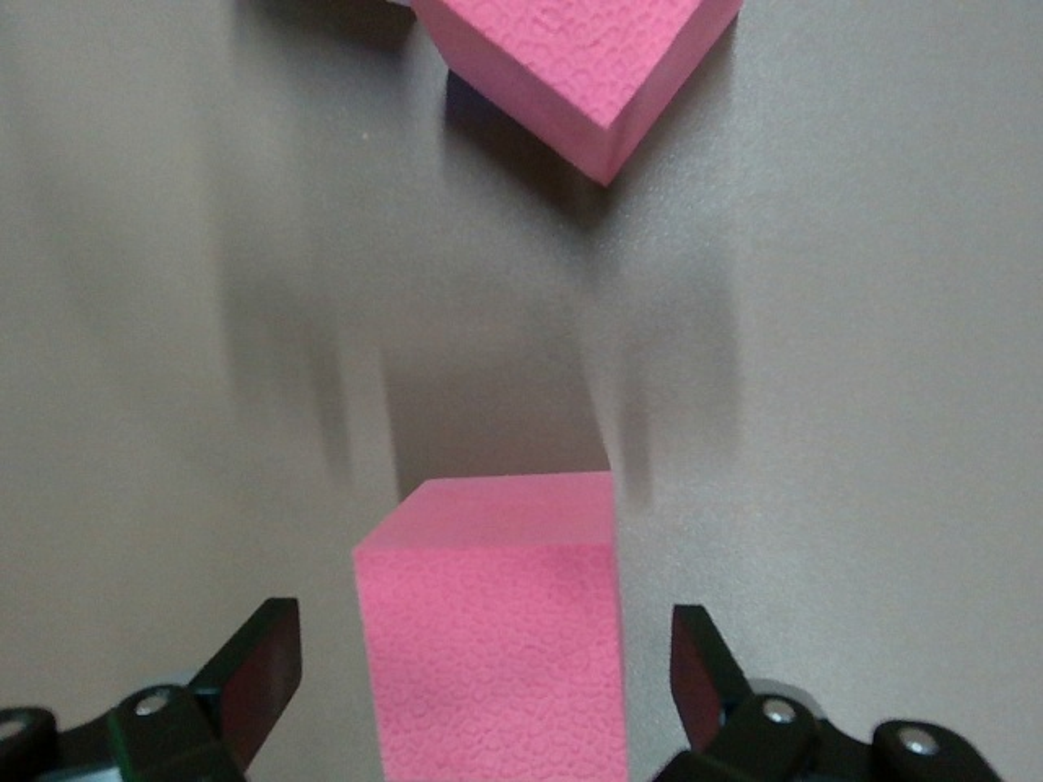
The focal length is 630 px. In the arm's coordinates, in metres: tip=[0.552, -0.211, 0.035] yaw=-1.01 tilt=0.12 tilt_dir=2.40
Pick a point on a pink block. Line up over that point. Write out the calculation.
Pink block: at (486, 577)
Where the gripper would land: (486, 636)
Error right in the picture ~ 0.005 m
Error up in the picture ~ 0.026 m
Picture right, in the arm's axes = (cos(yaw), sin(yaw)) = (cos(-1.01), sin(-1.01)) = (0.532, -0.847)
Picture up, in the arm's axes = (-sin(yaw), cos(yaw)) = (0.847, 0.532)
Move = error right * picture right + error up * picture up = 0.005 * (0.532, -0.847) + 0.026 * (0.847, 0.532) = (0.025, 0.010) m
Target = tip + move = (0.552, -0.211) + (0.025, 0.010) = (0.577, -0.201) m
Length of the move = sqrt(0.025**2 + 0.010**2) = 0.027 m
Lined up before moving (within 0.02 m)? 0.027 >= 0.02, so no
